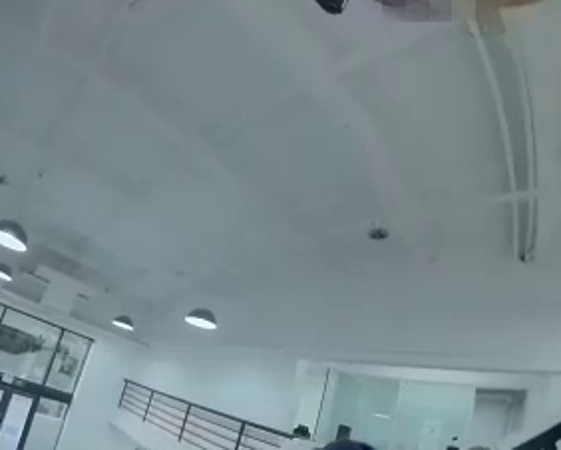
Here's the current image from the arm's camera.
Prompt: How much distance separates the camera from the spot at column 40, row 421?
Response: 4501 millimeters

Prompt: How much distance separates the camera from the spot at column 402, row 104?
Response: 2517 millimeters

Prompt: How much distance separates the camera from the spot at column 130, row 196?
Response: 3772 millimeters

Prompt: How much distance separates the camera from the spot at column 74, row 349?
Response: 5833 millimeters

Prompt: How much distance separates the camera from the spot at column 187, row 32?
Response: 2185 millimeters

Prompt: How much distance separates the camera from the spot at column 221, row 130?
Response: 2937 millimeters

